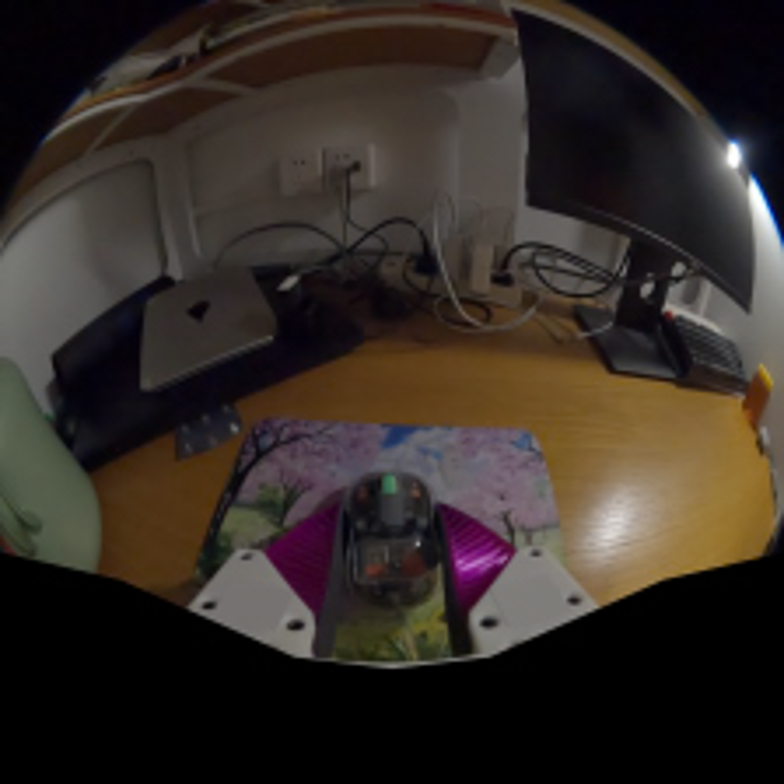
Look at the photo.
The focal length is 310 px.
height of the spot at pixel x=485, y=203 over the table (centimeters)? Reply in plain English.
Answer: Its height is 15.7 centimetres.
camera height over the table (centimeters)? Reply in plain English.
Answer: It's 20.6 centimetres up.
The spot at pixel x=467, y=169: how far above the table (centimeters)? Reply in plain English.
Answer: Its height is 21.7 centimetres.
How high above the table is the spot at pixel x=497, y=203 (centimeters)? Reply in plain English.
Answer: It's 16.1 centimetres up.
